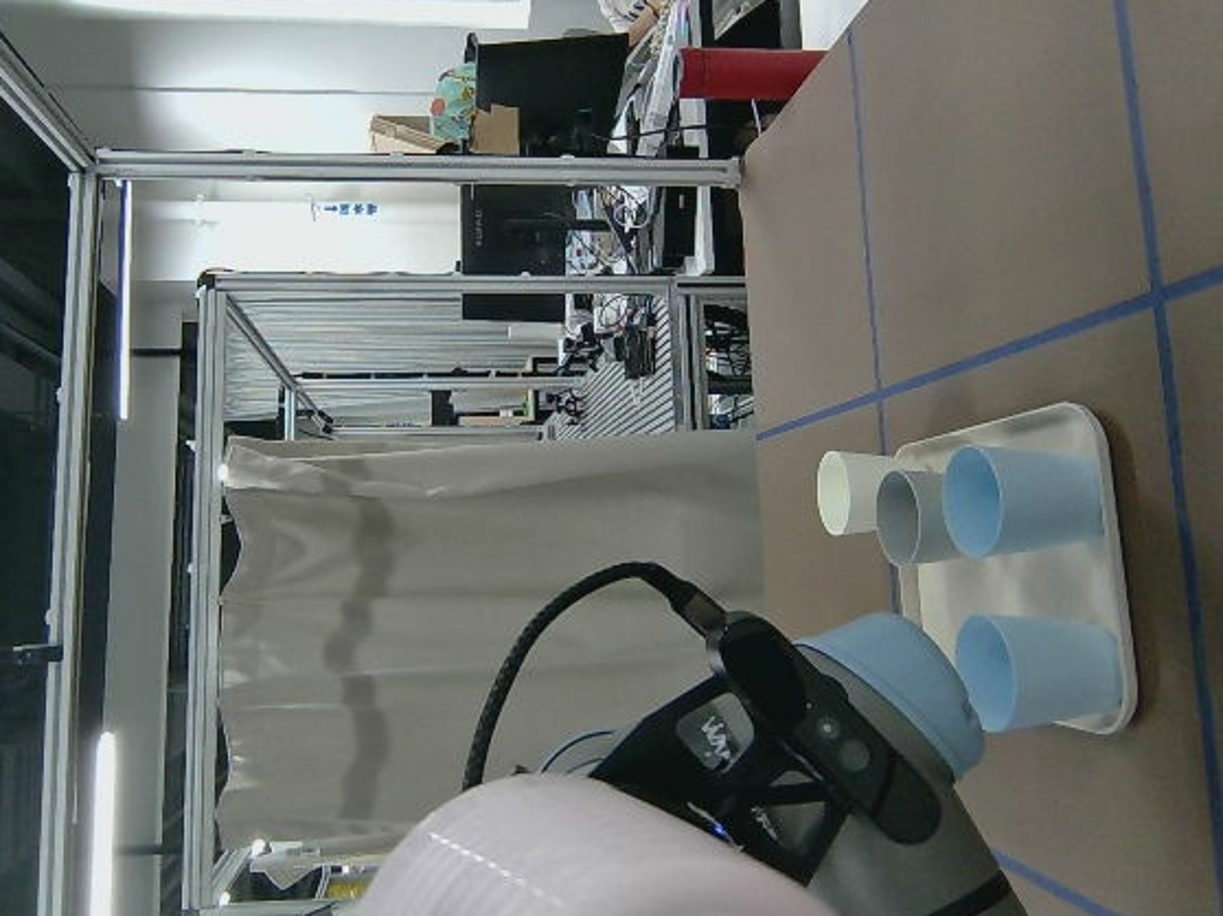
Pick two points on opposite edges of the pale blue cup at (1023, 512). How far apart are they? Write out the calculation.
Actual size ≈ 6.6 cm
Opposite edges: (1020, 450), (1025, 550)
Size in the image = √((1025 - 1020)² + (550 - 450)²) = 100 px
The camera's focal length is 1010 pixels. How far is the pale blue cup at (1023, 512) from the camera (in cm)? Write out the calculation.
Depth = focal length · actual size / size in the image = 1010 · 6.6 / 100 = 66.7 cm
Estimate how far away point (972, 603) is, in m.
0.84
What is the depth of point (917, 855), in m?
0.39
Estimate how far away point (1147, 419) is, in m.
0.63
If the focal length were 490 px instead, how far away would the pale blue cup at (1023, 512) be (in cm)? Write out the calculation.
Depth = focal length · actual size / size in the image = 490 · 6.6 / 100 = 32.3 cm
